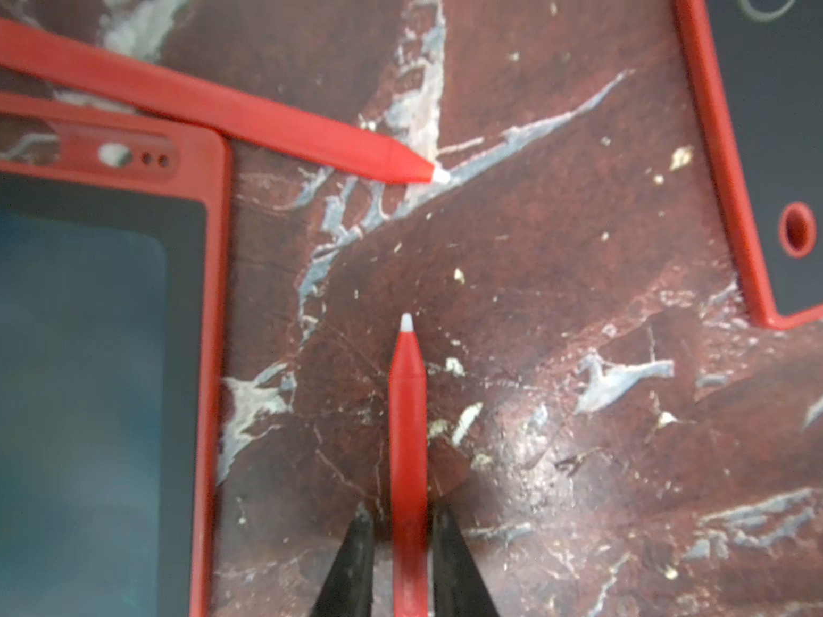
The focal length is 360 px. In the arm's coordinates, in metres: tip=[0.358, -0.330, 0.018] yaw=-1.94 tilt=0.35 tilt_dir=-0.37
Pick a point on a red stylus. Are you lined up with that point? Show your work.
Red stylus: at (6, 43)
Where the gripper would land: (401, 519)
Gap right in the picture ≈ -0.088 m
Gap up in the picture ≈ 0.110 m
Picture right, in the arm's axes = (cos(yaw), sin(yaw)) = (cos(-1.94), sin(-1.94)) = (-0.361, -0.933)
Picture up, in the arm's axes = (-sin(yaw), cos(yaw)) = (0.933, -0.361)
Move = gap right × picture right + gap up × picture up = -0.088 × (-0.361, -0.933) + 0.110 × (0.933, -0.361) = (0.134, 0.042) m
Goal = tip + move = (0.358, -0.330) + (0.134, 0.042) = (0.492, -0.288) m
Distance to move = √(0.134² + 0.042²) = 0.140 m
Lined up (within 0.02 m)? 0.140 ≥ 0.02, so no
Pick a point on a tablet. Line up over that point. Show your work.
Tablet: at (59, 267)
Where the gripper would land: (401, 519)
Gap right in the picture ≈ -0.082 m
Gap up in the picture ≈ 0.063 m
Picture right, in the arm's axes = (cos(yaw), sin(yaw)) = (cos(-1.94), sin(-1.94)) = (-0.361, -0.933)
Picture up, in the arm's axes = (-sin(yaw), cos(yaw)) = (0.933, -0.361)
Move = gap right × picture right + gap up × picture up = -0.082 × (-0.361, -0.933) + 0.063 × (0.933, -0.361) = (0.088, 0.054) m
Goal = tip + move = (0.358, -0.330) + (0.088, 0.054) = (0.446, -0.276) m
Distance to move = √(0.088² + 0.054²) = 0.103 m
Lined up before the move (within 0.02 m)? 0.103 ≥ 0.02, so no
